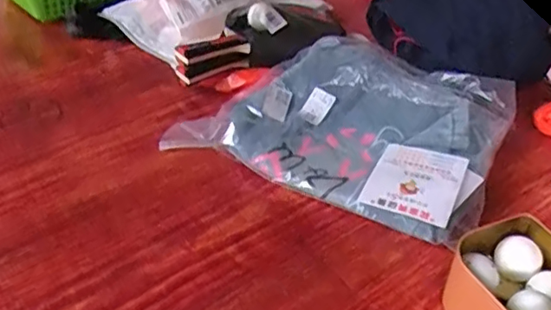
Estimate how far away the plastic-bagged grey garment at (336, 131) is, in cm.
70.2
